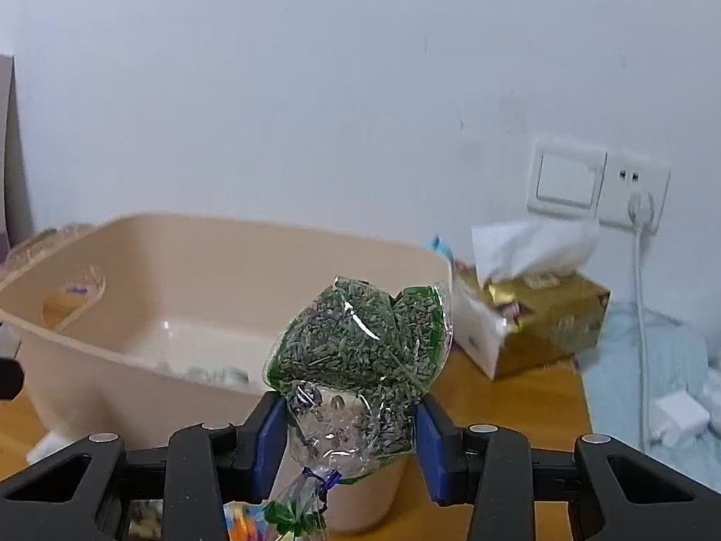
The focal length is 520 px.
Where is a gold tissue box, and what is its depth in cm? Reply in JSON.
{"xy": [533, 320], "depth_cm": 41.6}
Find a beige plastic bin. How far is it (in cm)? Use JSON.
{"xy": [204, 292], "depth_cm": 45.8}
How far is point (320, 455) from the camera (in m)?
0.127
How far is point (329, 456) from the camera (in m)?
0.126
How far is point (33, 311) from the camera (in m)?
0.334
